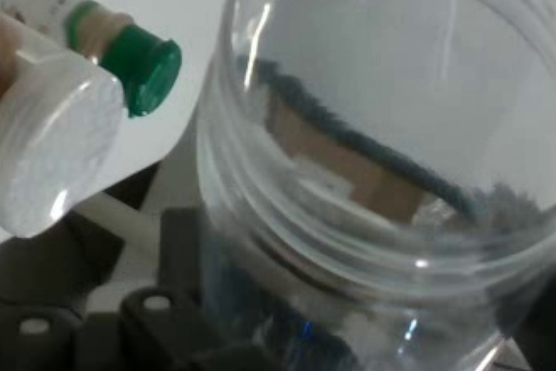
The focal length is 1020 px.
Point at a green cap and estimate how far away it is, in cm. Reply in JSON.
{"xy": [145, 61], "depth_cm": 43.1}
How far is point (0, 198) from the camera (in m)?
0.33
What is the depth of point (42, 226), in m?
0.36
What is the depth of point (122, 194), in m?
1.33
